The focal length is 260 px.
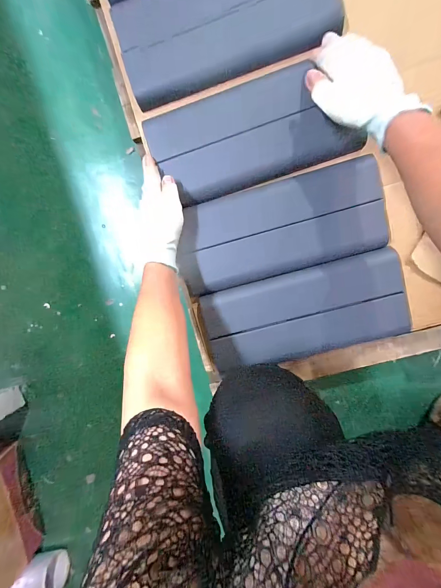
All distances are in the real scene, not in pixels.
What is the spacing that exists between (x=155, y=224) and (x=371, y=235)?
0.33 m

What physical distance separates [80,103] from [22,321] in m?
0.52

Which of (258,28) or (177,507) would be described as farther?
(258,28)

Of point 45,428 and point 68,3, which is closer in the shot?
point 68,3

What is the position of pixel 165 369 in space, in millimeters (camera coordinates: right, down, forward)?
(-64, 88, 307)

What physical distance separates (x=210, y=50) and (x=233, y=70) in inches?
1.69

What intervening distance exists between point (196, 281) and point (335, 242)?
233 mm

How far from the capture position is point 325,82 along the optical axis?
0.33 metres

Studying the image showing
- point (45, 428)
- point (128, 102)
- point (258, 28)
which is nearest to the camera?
point (258, 28)

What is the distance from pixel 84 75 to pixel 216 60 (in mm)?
319

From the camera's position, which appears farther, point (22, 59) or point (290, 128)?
point (22, 59)

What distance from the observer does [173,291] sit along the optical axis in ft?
1.21

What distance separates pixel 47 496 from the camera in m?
0.67

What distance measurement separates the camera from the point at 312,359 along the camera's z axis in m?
0.47

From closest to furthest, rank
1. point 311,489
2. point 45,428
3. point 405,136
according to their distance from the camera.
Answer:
point 311,489, point 405,136, point 45,428

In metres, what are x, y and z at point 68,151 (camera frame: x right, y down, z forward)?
(-0.329, -0.308, 0.570)

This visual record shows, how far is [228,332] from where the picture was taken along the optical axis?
444 mm

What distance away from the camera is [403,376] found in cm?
58.6

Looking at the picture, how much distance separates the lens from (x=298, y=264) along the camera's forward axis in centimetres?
43.6

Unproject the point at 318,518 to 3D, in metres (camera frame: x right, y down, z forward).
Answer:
(0.070, 0.160, 0.188)

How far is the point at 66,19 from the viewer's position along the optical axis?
519 millimetres

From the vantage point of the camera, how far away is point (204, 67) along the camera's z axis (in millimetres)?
409

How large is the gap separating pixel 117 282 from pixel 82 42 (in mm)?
488
